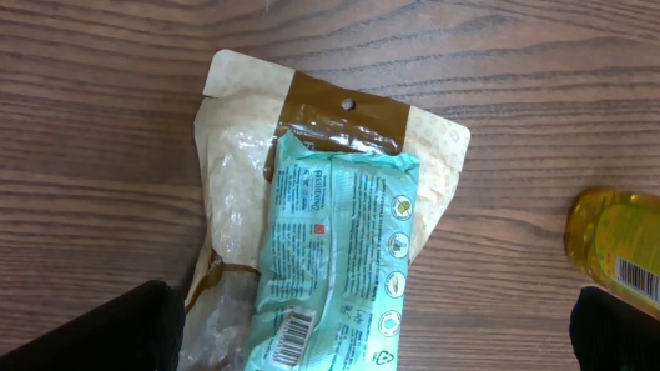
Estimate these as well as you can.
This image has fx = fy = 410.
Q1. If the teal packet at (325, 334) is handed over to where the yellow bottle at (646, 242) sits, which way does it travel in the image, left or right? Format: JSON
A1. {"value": "right"}

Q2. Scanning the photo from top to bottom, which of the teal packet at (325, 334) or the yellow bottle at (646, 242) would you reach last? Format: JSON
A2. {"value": "the teal packet"}

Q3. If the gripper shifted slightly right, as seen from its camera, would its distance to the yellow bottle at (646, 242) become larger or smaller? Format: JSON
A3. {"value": "smaller"}

